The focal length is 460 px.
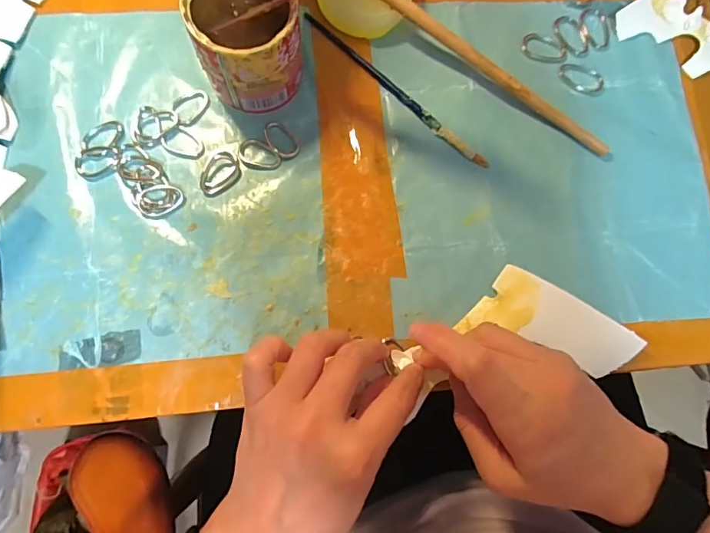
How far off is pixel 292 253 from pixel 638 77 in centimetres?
28.9

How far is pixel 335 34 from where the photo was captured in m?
0.33

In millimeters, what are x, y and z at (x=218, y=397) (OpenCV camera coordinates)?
(-85, 81, 291)

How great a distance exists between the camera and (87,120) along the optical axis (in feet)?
1.00

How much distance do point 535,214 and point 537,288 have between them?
5.5cm

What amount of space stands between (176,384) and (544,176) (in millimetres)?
283

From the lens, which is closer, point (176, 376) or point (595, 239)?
point (176, 376)

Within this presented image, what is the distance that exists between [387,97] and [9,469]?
3.453 ft

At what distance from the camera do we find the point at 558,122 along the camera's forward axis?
1.064 feet

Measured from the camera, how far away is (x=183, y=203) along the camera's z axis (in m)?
0.30

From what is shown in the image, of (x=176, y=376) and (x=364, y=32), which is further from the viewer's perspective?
(x=364, y=32)

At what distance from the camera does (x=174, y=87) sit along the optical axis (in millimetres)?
316

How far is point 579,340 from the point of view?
300 millimetres

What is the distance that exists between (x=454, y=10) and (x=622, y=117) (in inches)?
5.78

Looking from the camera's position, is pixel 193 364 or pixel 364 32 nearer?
pixel 193 364

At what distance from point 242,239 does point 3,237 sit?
5.83 inches

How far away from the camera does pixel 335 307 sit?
0.992 ft

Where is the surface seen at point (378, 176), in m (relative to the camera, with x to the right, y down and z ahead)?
(0.016, -0.062, 0.317)

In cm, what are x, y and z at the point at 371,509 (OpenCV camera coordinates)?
(1.5, 21.1, 40.8)

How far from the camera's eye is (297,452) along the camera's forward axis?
0.22m

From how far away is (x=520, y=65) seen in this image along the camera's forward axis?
34.0cm
